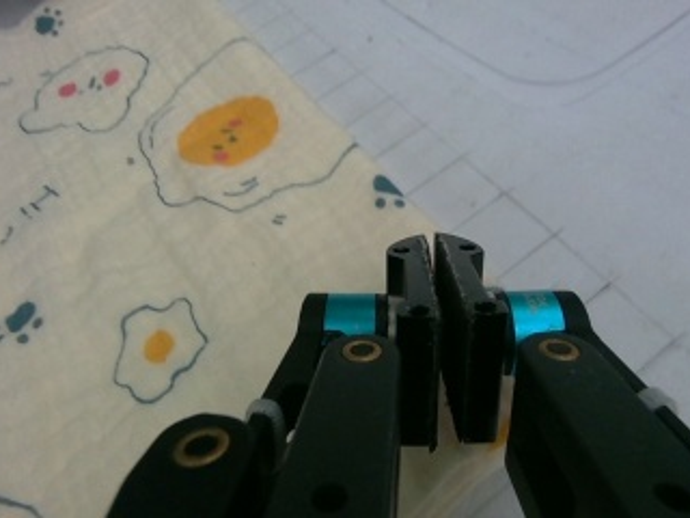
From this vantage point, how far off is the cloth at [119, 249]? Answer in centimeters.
Approx. 16.2 cm
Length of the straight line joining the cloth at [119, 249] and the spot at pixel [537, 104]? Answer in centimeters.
Approx. 14.7 cm
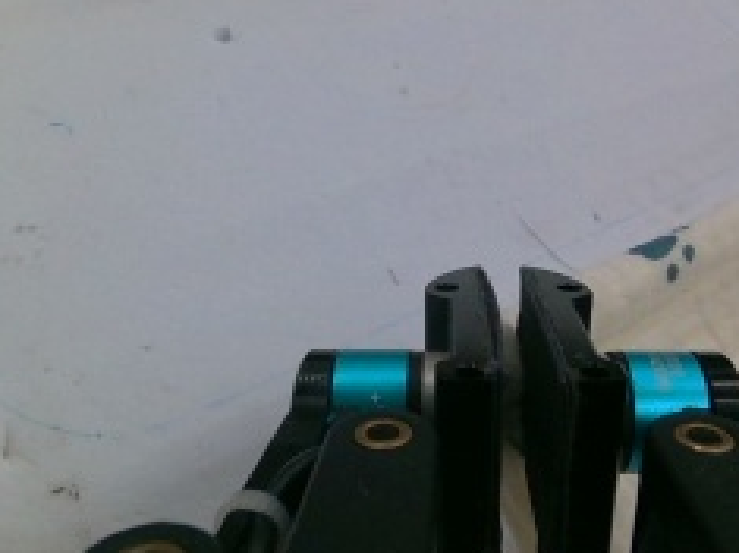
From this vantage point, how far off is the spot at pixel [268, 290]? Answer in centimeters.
Approx. 16.8 cm
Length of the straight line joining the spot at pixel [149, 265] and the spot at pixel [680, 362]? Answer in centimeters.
Approx. 12.7 cm
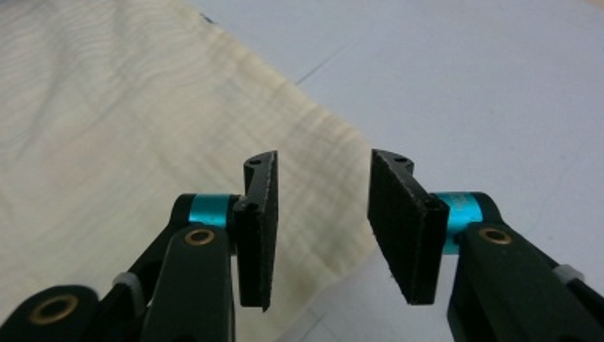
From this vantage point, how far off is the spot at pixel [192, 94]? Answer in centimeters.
Approx. 19.0 cm
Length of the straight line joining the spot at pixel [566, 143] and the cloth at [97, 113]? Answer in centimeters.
Approx. 24.7 cm
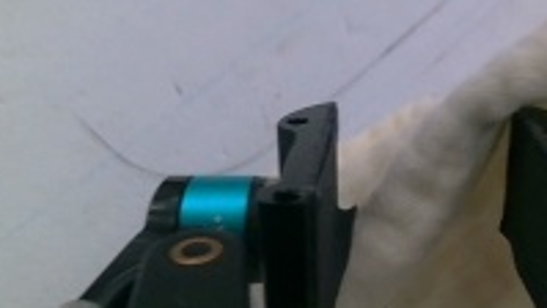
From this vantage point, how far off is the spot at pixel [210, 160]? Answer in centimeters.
Approx. 15.0 cm
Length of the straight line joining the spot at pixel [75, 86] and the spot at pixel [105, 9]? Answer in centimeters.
Approx. 2.5 cm
